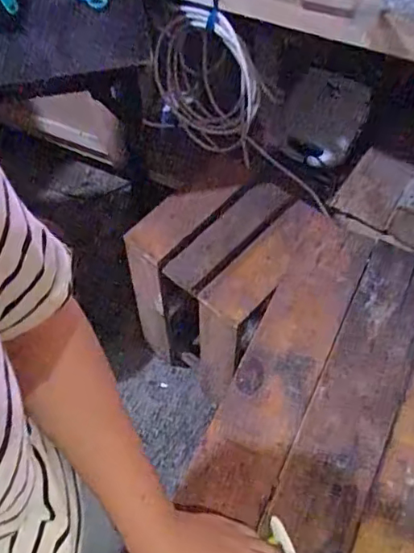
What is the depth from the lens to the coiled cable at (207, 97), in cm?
119.5
